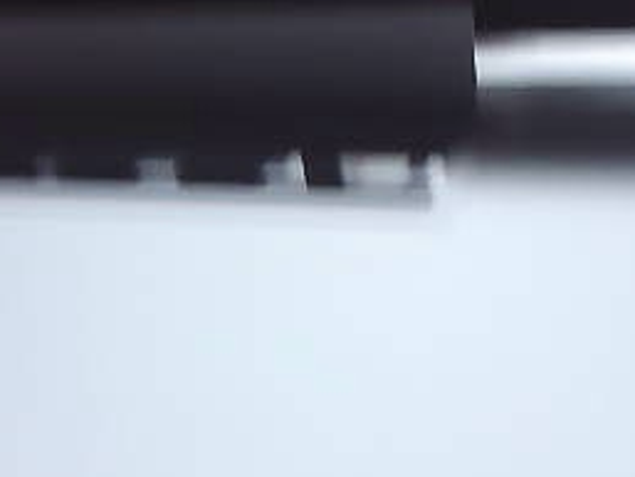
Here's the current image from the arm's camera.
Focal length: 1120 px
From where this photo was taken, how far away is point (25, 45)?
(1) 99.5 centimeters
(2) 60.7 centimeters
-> 2
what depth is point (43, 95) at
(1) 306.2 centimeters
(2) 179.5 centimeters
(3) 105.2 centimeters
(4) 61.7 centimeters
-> 4
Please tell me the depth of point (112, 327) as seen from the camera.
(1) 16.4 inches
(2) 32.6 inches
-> 1
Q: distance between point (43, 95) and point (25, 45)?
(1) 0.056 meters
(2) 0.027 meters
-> 2
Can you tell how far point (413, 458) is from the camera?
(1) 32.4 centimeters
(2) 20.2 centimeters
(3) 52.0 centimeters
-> 1
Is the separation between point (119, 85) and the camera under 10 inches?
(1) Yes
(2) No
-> 2
